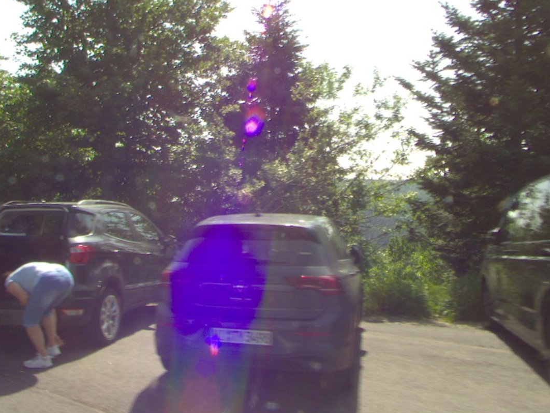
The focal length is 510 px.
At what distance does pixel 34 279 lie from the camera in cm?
455

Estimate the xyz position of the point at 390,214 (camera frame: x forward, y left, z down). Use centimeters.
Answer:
(1401, -307, 19)

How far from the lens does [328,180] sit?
38.6 ft

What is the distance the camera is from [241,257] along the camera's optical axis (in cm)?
408

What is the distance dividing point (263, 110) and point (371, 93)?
438cm

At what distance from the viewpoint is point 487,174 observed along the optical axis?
10036 mm

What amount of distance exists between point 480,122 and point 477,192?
1565 mm

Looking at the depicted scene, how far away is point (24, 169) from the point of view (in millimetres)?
11675

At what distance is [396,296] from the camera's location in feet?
28.0

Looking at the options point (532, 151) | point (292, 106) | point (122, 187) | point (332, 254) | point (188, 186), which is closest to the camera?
point (332, 254)

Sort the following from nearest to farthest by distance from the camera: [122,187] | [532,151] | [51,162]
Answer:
[532,151], [51,162], [122,187]

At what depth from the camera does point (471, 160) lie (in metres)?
9.78

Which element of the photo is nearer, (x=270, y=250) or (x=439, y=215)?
(x=270, y=250)

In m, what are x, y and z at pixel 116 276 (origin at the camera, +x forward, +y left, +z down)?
(5.72, 1.83, 0.77)

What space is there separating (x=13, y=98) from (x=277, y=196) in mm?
7012

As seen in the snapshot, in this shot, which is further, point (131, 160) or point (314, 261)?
point (131, 160)

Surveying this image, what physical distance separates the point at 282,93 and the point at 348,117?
3.74 m

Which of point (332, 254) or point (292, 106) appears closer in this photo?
point (332, 254)

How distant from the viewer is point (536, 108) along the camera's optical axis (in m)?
10.4

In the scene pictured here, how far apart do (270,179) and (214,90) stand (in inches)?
108

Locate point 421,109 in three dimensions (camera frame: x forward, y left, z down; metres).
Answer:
(12.74, -3.54, -2.29)

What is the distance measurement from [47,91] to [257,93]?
7731mm

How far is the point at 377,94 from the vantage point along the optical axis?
1072 cm
